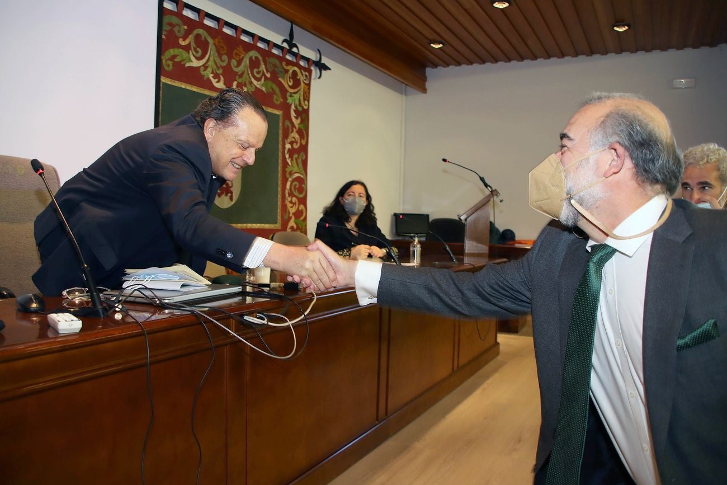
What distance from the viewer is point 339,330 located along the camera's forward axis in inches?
88.4

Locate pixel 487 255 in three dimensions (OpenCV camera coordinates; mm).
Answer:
(1048, 109, 4652)

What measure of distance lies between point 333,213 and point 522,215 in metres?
3.58

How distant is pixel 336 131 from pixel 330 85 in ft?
1.64

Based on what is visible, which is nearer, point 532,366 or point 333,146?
point 532,366

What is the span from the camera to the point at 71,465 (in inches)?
47.2

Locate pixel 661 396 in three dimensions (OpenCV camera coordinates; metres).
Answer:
(0.60, 0.31, 1.10)

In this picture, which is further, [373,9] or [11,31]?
[373,9]

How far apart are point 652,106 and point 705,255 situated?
0.43 m

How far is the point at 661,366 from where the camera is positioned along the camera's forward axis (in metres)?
1.11

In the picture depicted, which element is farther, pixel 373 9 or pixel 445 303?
pixel 373 9

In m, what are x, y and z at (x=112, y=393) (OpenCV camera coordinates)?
(-0.59, 0.36, 1.30)

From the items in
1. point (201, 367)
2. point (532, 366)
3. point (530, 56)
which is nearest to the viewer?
point (201, 367)

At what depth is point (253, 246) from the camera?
1703 millimetres

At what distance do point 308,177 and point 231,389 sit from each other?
4262 millimetres

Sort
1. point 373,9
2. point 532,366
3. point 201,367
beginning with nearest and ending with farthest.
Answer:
1. point 201,367
2. point 532,366
3. point 373,9

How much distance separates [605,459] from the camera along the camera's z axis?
1387mm

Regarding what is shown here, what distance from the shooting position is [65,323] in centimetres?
121

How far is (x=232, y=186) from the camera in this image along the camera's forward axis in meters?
4.62

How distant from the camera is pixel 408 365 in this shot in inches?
116

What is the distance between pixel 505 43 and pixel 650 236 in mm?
5855

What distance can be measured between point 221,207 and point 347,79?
102 inches

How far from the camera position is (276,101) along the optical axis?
16.7 feet
